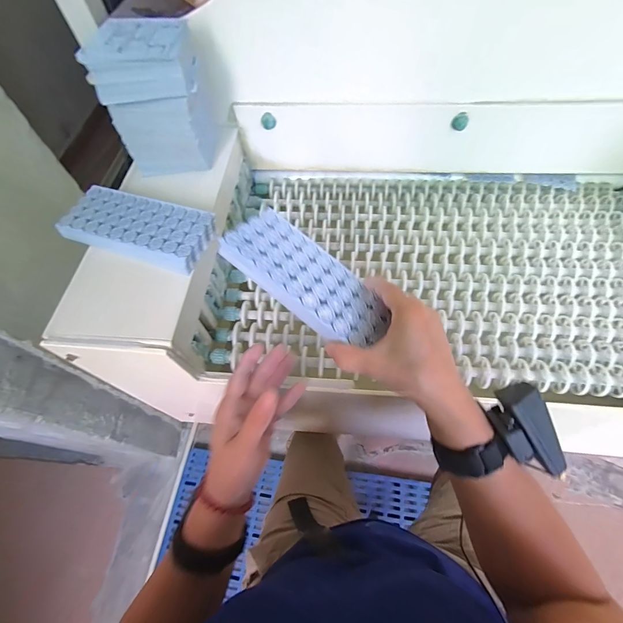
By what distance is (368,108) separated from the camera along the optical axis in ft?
1.832

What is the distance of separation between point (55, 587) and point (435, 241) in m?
1.823

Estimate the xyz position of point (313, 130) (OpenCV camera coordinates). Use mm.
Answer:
(4, -319, 584)

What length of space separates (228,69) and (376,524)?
0.693 meters

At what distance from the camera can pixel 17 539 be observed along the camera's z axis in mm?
1232

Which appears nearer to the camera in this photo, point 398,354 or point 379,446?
point 398,354

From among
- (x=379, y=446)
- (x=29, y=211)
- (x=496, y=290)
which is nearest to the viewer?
(x=496, y=290)

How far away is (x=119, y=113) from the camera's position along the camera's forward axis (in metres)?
0.411

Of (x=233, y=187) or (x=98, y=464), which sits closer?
(x=233, y=187)

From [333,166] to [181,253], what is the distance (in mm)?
379

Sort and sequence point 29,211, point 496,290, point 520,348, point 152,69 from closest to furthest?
point 152,69 → point 520,348 → point 496,290 → point 29,211

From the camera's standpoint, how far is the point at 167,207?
43.7cm

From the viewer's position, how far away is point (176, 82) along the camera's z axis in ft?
1.238

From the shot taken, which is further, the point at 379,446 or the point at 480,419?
the point at 379,446

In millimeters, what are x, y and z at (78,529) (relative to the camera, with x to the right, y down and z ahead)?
(-923, 864, 1311)

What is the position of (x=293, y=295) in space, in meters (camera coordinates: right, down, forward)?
(-0.017, -0.015, 0.311)

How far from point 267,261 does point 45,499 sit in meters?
1.562

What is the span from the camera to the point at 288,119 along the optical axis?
557 mm

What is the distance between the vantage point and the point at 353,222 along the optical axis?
1.887 feet

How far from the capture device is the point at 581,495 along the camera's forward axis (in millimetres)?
1189

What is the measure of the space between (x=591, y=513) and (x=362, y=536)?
1.457 metres

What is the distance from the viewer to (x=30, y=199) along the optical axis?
0.610 meters

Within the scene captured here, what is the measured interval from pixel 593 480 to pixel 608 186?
1131 mm
